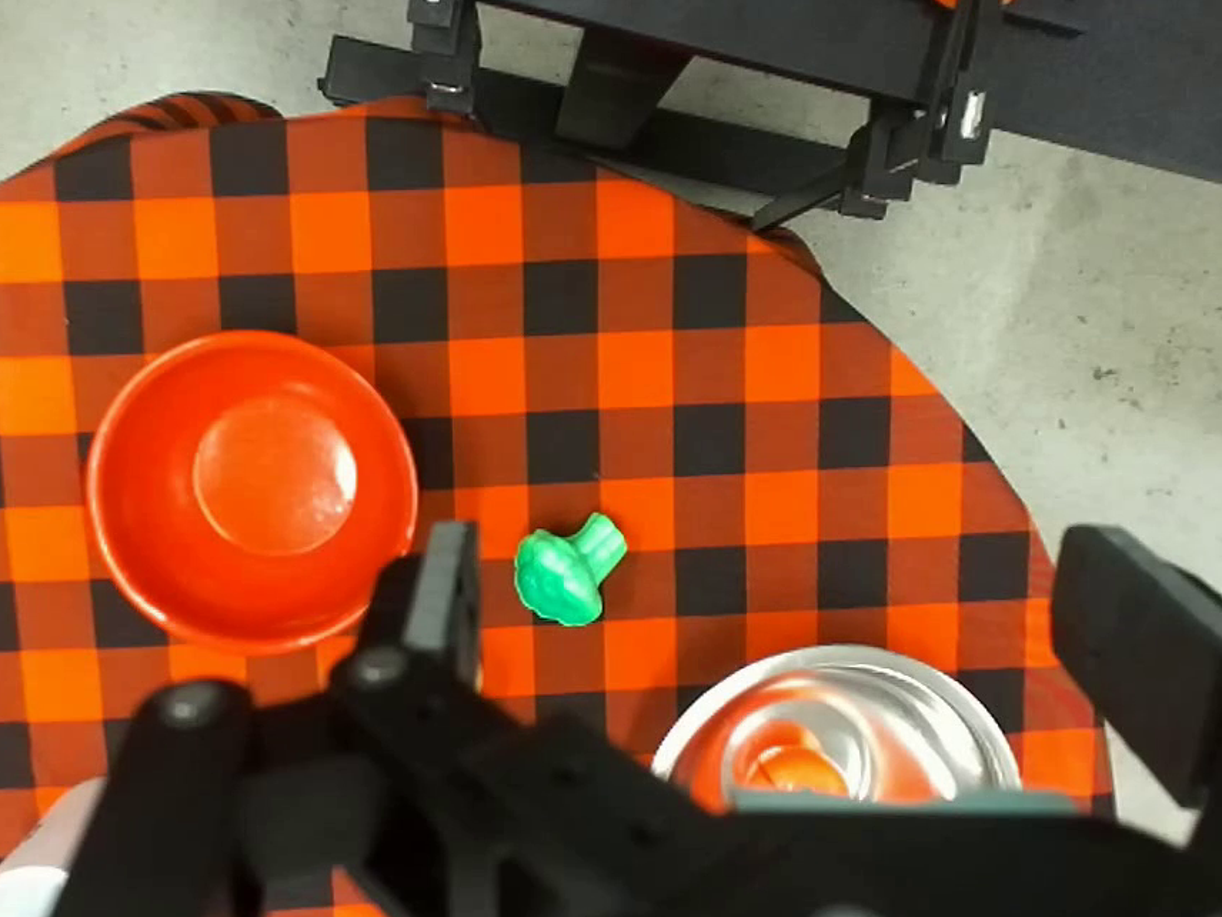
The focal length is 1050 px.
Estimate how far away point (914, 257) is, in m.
1.284
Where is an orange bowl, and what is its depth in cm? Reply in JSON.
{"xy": [250, 457], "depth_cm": 56.8}
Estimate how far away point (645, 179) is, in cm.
120.2
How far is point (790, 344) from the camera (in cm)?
57.4
